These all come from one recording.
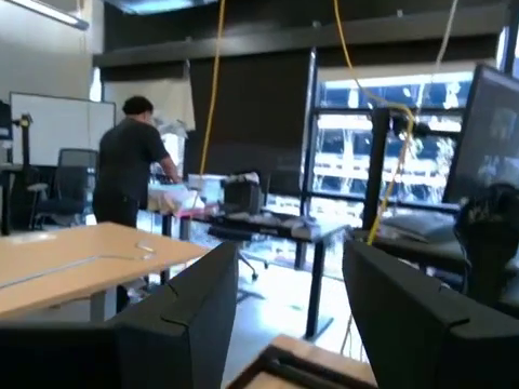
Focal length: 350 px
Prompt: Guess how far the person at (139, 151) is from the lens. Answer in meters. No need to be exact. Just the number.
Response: 2.2

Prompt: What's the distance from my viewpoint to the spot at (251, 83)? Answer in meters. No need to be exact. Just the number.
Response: 3.8

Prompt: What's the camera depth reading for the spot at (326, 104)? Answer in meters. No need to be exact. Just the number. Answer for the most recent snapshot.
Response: 3.6

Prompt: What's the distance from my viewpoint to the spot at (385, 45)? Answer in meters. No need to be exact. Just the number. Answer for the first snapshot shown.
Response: 3.4

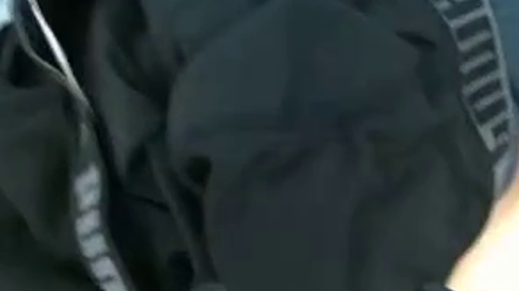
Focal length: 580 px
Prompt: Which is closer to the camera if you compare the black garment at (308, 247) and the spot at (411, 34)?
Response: black garment at (308, 247)

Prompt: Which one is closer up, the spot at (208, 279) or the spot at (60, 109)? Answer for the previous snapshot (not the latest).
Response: spot at (208, 279)

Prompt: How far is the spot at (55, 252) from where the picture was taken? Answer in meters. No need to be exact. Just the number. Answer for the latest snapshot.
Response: 0.2

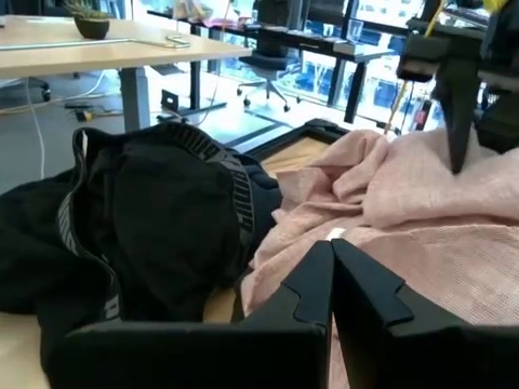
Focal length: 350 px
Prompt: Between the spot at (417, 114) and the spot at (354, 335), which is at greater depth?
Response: spot at (417, 114)

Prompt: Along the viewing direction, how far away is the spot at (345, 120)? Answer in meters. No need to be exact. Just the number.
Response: 2.4

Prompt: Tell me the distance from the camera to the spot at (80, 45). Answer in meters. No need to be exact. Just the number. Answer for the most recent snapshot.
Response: 1.1

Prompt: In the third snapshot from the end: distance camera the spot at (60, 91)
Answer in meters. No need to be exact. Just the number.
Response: 4.3

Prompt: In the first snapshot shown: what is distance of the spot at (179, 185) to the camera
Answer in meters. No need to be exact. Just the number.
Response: 2.8

